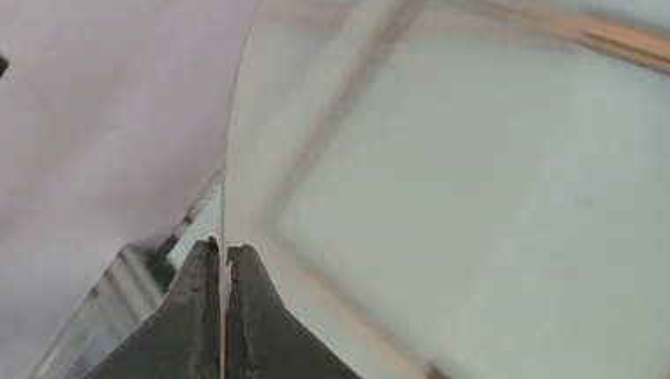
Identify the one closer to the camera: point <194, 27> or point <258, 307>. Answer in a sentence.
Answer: Point <258, 307> is closest.
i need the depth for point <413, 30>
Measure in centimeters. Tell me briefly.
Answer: 80.0 cm or so.
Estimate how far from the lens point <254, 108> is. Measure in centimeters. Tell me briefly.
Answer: 95.4 cm.
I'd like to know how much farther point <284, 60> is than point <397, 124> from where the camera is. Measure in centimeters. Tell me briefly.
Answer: Roughly 18.6 cm farther from the camera.
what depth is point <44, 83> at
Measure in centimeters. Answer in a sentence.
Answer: The depth is 78.1 cm.
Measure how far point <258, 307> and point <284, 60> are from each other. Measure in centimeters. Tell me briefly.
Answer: 86.6 cm or so.
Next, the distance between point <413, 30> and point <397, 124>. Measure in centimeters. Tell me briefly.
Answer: Around 10.8 cm, point to point.
